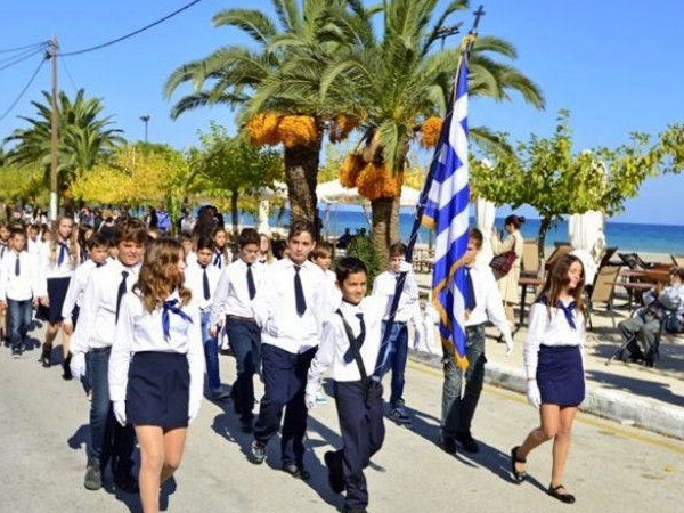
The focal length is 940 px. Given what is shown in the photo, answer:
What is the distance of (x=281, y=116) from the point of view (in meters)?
21.4

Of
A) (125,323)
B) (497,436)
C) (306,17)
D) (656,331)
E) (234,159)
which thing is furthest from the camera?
(234,159)

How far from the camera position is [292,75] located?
20012 millimetres

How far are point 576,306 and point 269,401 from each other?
226 centimetres

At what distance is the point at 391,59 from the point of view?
18.5 m

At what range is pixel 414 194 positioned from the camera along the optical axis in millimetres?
26059

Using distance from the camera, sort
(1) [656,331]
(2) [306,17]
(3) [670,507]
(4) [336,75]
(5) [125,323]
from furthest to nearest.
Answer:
1. (2) [306,17]
2. (4) [336,75]
3. (1) [656,331]
4. (3) [670,507]
5. (5) [125,323]

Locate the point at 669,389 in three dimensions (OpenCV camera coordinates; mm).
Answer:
(3434, 1392, 9725)

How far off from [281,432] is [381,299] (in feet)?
6.78

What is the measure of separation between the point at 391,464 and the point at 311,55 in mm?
14788

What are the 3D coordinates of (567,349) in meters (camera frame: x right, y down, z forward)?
(1.49, 0.61, 6.16)

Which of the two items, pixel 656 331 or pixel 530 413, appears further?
pixel 656 331

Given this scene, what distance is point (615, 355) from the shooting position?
11.5 metres

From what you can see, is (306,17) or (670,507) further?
(306,17)

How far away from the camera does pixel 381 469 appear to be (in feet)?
22.6

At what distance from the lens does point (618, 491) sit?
6.40 meters

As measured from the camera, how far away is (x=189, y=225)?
40.2 meters

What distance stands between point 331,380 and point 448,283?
4.18ft

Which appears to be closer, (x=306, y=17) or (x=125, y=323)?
(x=125, y=323)

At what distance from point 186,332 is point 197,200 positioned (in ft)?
141

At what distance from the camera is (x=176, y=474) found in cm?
667

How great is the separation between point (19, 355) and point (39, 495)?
625 centimetres

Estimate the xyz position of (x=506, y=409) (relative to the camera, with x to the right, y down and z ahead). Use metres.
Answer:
(1.62, 1.51, 9.19)
